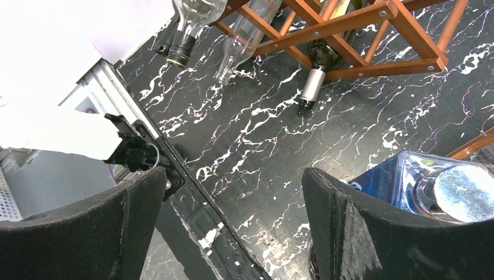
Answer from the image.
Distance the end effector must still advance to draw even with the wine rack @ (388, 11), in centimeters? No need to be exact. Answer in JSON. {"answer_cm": 20}
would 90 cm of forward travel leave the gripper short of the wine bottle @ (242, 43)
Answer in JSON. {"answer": false}
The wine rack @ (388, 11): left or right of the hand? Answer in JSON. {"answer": "right"}
